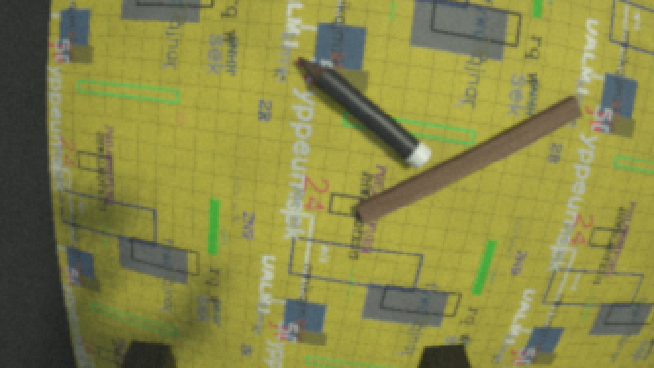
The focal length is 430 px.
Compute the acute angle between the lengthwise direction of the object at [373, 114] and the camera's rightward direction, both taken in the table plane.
39°.
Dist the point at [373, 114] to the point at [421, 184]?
7 centimetres.
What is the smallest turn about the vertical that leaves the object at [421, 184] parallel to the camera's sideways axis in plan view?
28°.
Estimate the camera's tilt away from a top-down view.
19°.
